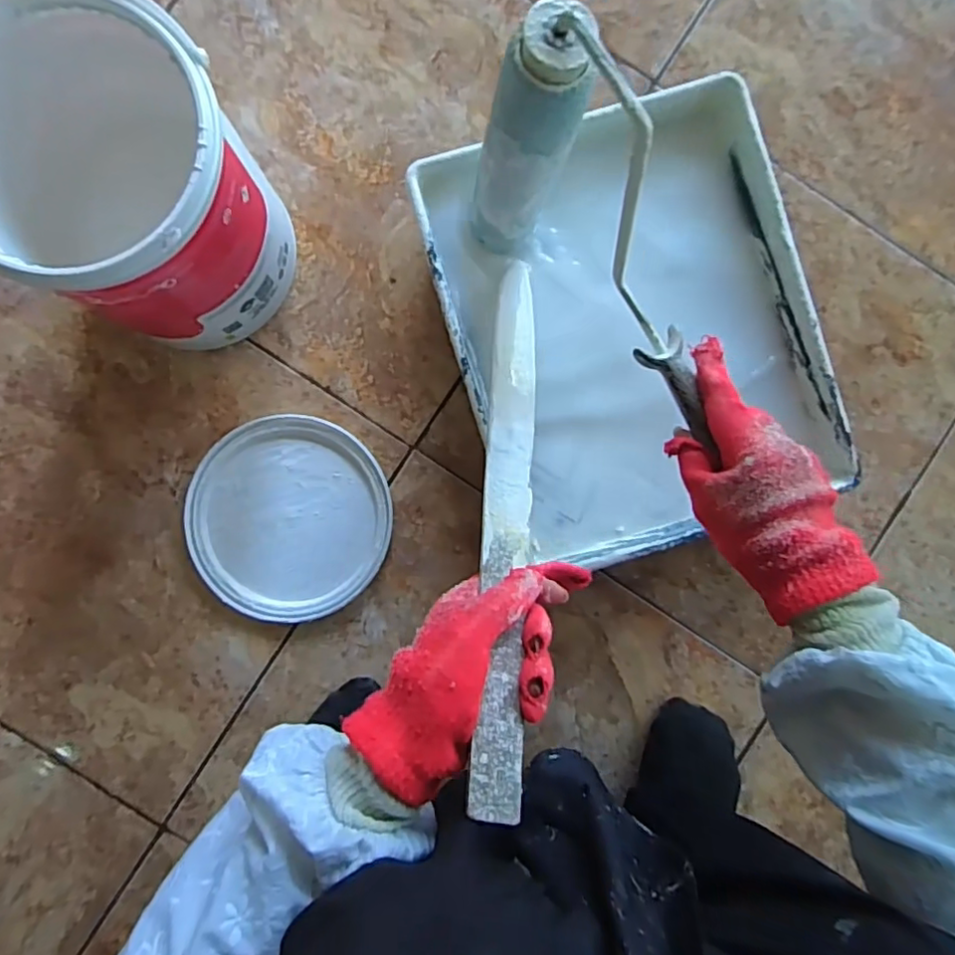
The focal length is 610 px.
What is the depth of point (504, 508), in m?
0.396
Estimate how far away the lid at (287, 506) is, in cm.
53.6
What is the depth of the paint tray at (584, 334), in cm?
51.2
